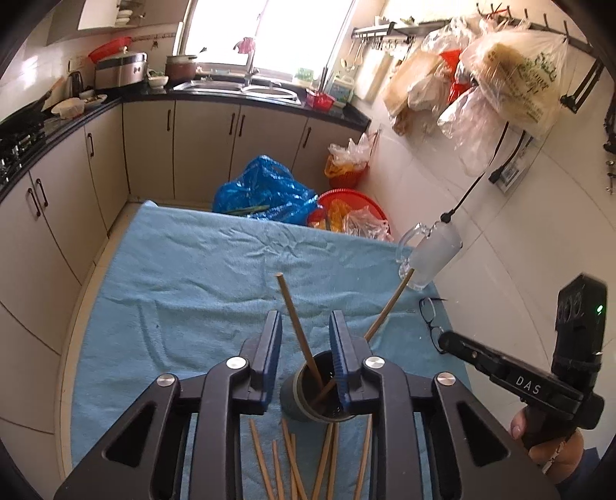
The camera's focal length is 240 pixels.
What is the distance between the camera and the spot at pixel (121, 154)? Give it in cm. Its depth is about 100.2 centimeters.
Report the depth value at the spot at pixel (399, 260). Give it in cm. It's about 49.7 centimeters away.
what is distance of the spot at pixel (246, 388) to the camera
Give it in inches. 2.8 inches.
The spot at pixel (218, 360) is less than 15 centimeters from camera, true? No.
